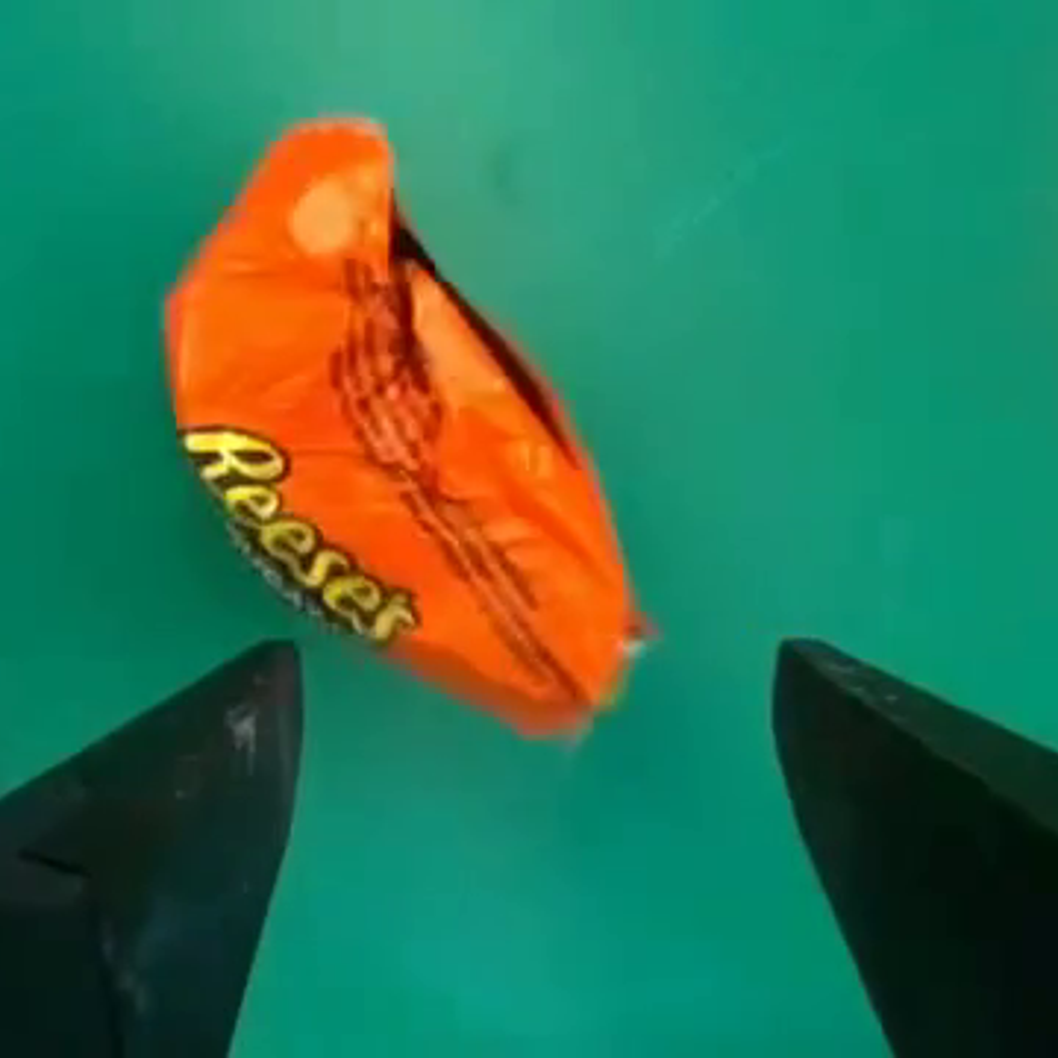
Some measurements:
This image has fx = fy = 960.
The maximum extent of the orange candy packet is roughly 6.7 cm.
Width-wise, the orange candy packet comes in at 3.7 cm.
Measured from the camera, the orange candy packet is 10.2 cm away.
